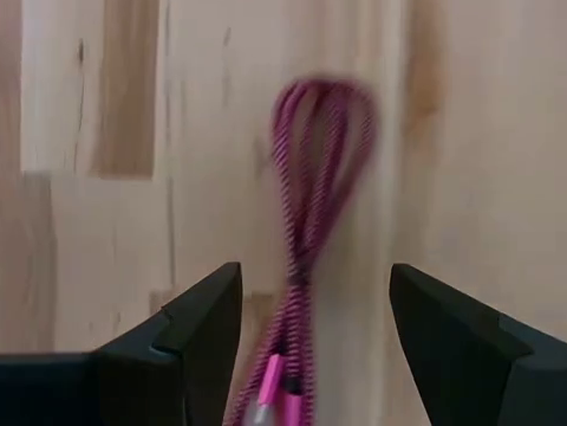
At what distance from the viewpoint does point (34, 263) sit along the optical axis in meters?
0.142

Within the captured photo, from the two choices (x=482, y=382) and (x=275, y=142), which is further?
(x=275, y=142)

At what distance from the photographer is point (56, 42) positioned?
14.1 cm

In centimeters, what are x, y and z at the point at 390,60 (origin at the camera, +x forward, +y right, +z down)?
(15.5, 4.4, -6.2)

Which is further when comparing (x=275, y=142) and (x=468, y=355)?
(x=275, y=142)

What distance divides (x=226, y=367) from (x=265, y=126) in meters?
0.094

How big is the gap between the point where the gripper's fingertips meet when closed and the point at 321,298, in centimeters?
4.7

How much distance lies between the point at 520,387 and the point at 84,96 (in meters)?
0.156

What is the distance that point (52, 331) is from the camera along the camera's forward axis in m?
0.143

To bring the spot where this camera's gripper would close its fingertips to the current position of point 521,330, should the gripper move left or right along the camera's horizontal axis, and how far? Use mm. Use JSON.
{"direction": "right", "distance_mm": 30}

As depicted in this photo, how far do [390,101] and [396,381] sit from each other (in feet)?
0.381

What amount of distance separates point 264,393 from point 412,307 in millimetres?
74

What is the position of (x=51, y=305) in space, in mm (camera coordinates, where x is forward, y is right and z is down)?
(143, -86, 34)

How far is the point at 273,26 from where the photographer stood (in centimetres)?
15.0

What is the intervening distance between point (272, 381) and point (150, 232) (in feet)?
0.233

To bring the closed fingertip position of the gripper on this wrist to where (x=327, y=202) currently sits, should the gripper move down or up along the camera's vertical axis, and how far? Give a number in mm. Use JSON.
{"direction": "up", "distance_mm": 24}

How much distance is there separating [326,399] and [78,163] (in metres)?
0.133

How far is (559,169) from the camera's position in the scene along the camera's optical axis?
16.4cm

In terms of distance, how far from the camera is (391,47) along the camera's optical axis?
0.508 ft

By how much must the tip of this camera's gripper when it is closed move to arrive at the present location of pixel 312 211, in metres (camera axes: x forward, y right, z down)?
(0.034, -0.002, -0.021)

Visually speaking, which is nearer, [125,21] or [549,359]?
[549,359]

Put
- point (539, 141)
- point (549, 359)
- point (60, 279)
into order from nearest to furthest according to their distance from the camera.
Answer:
1. point (549, 359)
2. point (60, 279)
3. point (539, 141)

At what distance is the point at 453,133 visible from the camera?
158 mm

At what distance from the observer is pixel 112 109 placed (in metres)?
0.144

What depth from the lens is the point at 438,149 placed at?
0.518 feet

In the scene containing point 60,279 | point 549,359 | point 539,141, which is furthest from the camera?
point 539,141

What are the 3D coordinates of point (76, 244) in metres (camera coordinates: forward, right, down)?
(0.143, -0.077, 0.012)
